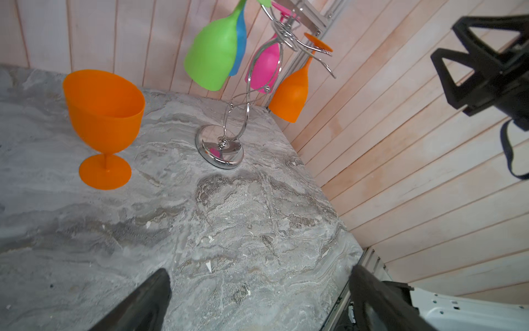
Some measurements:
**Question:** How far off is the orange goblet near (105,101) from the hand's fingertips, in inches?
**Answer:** Estimated at 12.9 inches.

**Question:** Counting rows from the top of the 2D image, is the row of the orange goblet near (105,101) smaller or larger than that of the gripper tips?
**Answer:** The row number is smaller for the orange goblet near (105,101).

